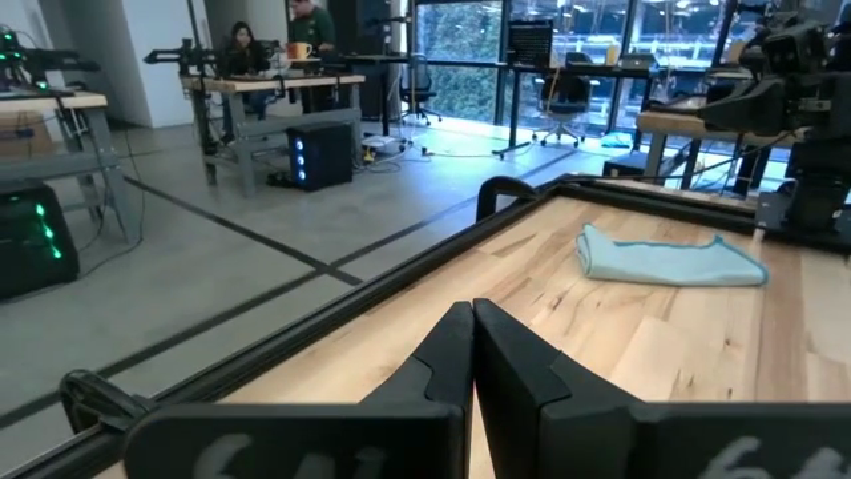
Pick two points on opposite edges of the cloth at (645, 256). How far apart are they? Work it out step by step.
Physical size ≈ 21.2 cm
Edges: (578, 251), (763, 266)
Size in the image = √((763 - 578)² + (266 - 251)²) = 186 px
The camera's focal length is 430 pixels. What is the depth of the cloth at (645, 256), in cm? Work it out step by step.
Distance = focal length · physical size / size in the image = 430 · 21.2 / 186 = 49.0 cm
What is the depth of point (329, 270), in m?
2.18
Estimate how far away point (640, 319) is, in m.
0.43
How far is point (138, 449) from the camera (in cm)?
3.6
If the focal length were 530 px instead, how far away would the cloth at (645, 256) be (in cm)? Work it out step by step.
Distance = focal length · physical size / size in the image = 530 · 21.2 / 186 = 60.4 cm
